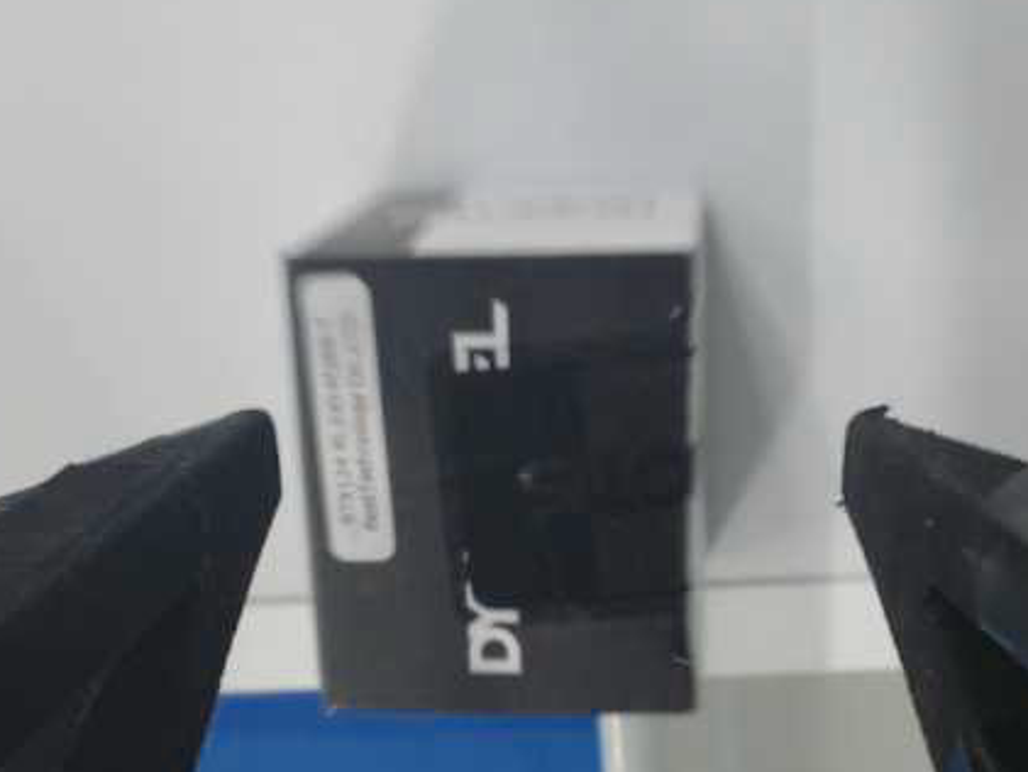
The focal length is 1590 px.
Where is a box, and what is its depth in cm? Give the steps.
Location: (494, 340)
Endpoints: (304, 453), (692, 453)
Size in the image = 692 − 304 = 388 px
True size ≈ 4.7 cm
Depth = focal length × true size ÷ size in the image = 1590 × 4.7 ÷ 388 = 19.3 cm
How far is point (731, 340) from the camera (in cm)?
23.9
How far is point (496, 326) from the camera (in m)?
0.186
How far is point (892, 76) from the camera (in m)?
0.226
